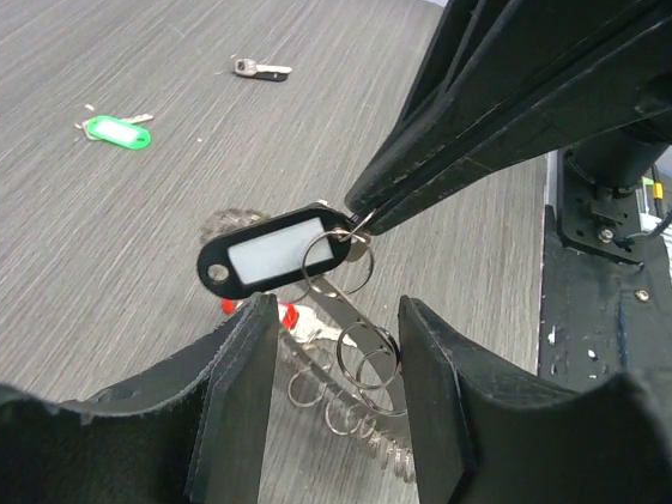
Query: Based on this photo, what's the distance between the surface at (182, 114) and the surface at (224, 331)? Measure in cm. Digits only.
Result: 32.9
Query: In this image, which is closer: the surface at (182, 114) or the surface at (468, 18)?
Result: surface at (468, 18)
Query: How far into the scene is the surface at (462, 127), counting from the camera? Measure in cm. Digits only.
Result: 10.9
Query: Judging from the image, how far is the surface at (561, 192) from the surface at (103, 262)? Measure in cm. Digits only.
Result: 35.7
